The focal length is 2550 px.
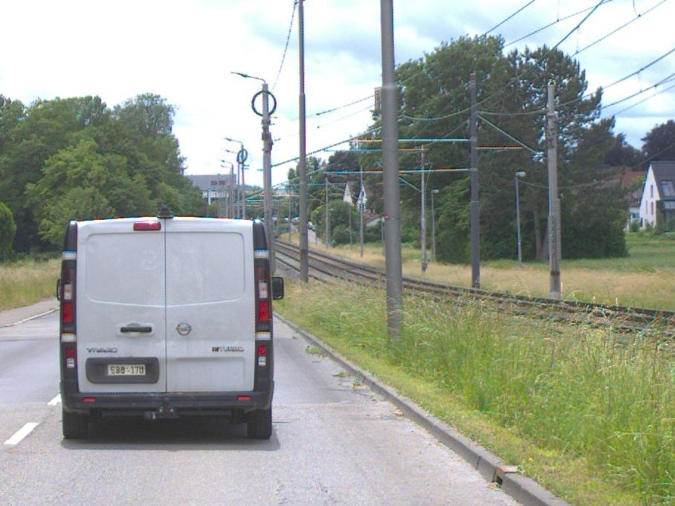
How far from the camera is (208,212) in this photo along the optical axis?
21.3 metres

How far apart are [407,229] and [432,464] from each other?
1670cm

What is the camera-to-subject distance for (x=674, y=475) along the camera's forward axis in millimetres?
15217

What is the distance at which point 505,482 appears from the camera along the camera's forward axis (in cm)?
1795

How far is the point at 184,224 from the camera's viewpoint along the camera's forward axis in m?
21.0

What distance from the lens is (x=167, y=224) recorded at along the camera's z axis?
21045 mm

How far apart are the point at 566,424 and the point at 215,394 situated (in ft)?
9.67

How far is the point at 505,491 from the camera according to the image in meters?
17.3

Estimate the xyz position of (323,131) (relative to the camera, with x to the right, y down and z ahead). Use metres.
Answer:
(-0.38, -3.24, 68.15)

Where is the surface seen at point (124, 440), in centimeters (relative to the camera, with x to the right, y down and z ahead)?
(-180, 157, 2140)

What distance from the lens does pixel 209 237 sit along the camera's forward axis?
21.0 meters

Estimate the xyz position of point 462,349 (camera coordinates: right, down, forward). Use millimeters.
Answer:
(1354, 1042, 27619)

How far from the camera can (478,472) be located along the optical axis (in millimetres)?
18865

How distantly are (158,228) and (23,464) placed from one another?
3073 mm

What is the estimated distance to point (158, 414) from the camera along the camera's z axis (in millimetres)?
20857

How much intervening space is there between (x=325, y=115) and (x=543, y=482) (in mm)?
51763
